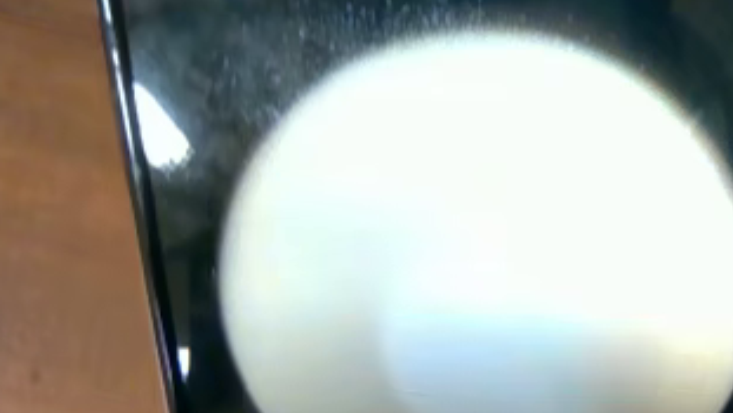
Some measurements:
Operator: How far does the spot at pixel x=510, y=119 lie from the point of view of this shot?
Robot: 8 cm
Operator: What's the spatial distance between the spot at pixel x=324, y=83 and the phone @ x=486, y=286?
Robot: 3 cm
Operator: What is the distance between the camera and the phone @ x=486, y=286?
Robot: 9 cm
Operator: What's the range from the camera to the spot at pixel x=182, y=36?
Robot: 9 cm
Operator: please estimate depth for the spot at pixel x=107, y=390
Robot: 39 cm
